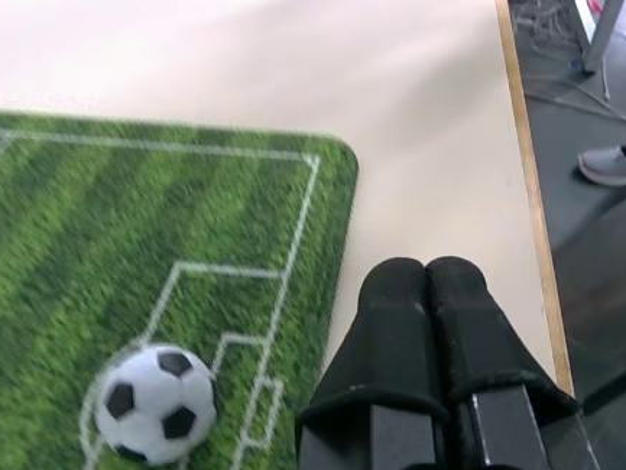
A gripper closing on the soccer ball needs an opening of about 0.023 metres.
